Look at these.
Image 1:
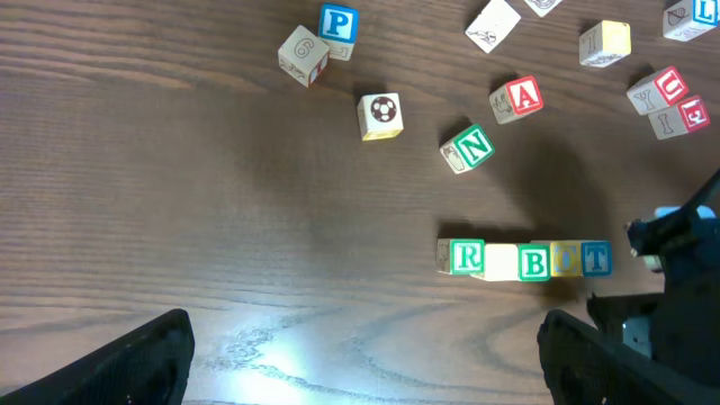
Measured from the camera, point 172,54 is 30.2 centimetres away.
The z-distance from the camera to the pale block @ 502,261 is 30.1 centimetres.
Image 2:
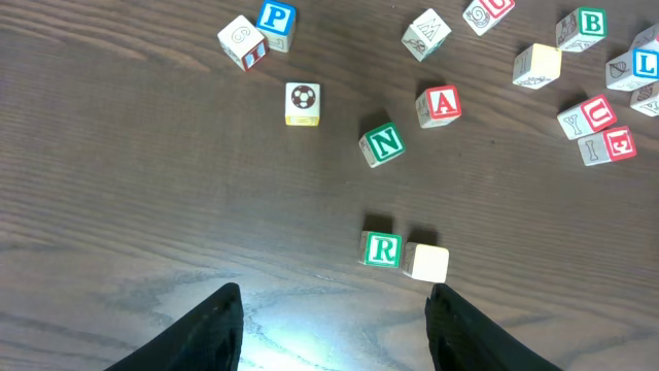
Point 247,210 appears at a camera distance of 30.7 centimetres.
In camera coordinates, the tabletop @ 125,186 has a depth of 29.9 centimetres.
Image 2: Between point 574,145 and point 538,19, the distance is 14.3 centimetres.
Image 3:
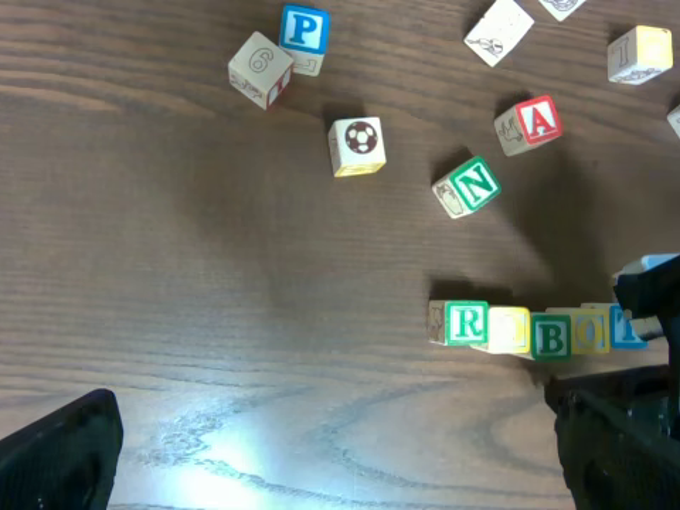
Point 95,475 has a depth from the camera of 8.9 centimetres.
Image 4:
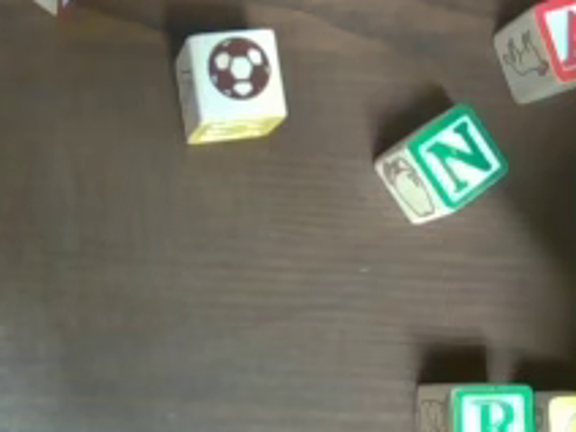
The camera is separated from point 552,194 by 36.1 centimetres.
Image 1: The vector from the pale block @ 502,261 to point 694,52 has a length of 33.2 centimetres.
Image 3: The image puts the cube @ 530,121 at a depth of 31.7 centimetres.
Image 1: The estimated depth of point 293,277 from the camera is 30.4 centimetres.
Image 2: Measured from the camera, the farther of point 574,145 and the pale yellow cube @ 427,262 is point 574,145.
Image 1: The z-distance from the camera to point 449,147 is 31.4 centimetres.
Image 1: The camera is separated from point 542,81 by 35.6 centimetres.
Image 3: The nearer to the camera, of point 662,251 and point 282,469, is point 282,469.
